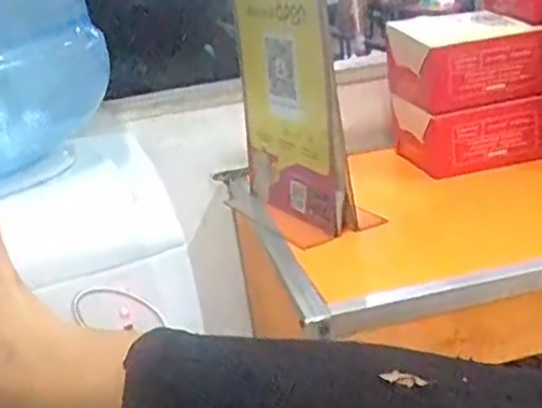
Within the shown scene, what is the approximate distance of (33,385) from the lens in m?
0.385

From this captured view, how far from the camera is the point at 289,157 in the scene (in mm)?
577

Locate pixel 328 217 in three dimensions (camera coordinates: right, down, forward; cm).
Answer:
(4.5, 1.1, 55.5)

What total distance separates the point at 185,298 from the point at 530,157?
1.186 ft

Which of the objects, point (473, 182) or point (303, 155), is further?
point (473, 182)

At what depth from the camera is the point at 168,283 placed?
470mm

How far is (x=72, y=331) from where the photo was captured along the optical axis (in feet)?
1.275

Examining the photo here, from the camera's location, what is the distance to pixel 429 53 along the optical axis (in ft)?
1.917

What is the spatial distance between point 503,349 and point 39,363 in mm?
291

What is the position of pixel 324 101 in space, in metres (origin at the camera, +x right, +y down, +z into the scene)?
(0.039, -0.075, 0.516)

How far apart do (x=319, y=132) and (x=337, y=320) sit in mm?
157

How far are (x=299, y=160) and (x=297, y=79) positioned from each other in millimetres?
67

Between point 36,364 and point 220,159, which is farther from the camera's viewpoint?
point 220,159

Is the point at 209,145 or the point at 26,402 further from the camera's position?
the point at 209,145

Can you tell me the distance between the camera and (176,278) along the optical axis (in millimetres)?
473

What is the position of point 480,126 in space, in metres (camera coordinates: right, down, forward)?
(0.186, -0.069, 0.624)

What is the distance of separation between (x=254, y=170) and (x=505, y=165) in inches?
9.20

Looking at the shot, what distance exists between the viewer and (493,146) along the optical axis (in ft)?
2.099

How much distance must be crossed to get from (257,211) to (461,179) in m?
0.188

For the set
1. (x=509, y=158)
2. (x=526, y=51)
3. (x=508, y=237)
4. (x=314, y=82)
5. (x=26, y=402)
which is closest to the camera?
(x=26, y=402)

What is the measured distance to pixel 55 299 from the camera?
0.452 metres

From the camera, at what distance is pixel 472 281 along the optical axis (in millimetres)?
439

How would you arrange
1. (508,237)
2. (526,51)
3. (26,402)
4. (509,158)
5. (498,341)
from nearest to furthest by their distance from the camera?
(26,402)
(498,341)
(526,51)
(509,158)
(508,237)
